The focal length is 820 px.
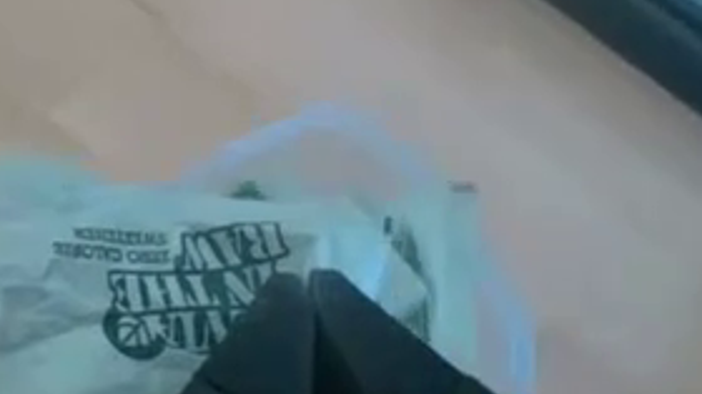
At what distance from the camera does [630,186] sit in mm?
271

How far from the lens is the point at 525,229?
0.254 metres

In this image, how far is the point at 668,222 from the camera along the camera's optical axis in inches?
10.68

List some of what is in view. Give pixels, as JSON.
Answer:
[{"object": "light green packet", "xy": [174, 314]}]

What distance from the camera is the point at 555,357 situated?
9.61 inches

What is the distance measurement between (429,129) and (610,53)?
0.077 m

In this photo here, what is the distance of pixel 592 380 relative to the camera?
0.806 ft

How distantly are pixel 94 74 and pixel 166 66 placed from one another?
0.84 inches

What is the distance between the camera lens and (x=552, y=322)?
9.74 inches

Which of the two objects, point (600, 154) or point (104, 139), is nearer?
point (104, 139)

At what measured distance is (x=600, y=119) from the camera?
0.276 metres

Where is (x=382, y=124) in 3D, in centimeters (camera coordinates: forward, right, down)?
(24.8, 0.8, -2.2)

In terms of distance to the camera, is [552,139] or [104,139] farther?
[552,139]

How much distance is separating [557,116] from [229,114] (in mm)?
106

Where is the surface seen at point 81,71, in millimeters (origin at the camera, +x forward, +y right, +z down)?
(223, -77, -36)

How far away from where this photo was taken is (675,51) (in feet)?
0.925

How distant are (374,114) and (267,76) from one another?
0.034 meters
